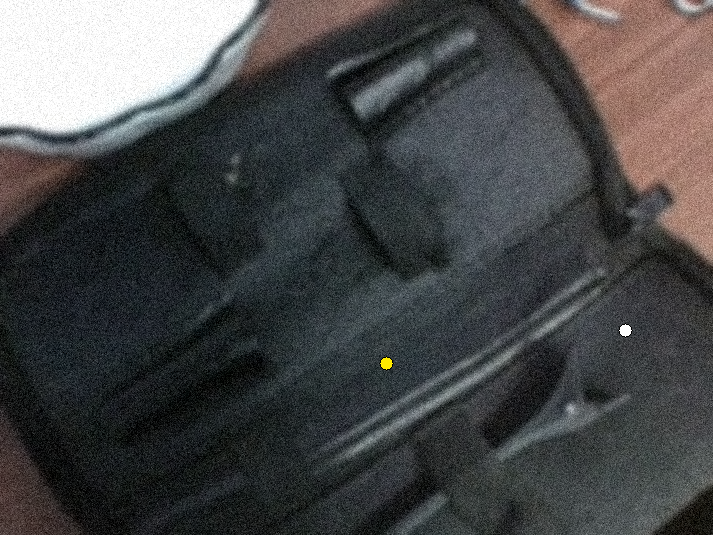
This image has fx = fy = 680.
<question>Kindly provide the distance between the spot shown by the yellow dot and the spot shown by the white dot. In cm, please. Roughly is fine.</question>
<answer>8 cm</answer>
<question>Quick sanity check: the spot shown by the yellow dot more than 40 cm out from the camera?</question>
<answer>no</answer>
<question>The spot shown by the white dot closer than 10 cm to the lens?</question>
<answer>no</answer>
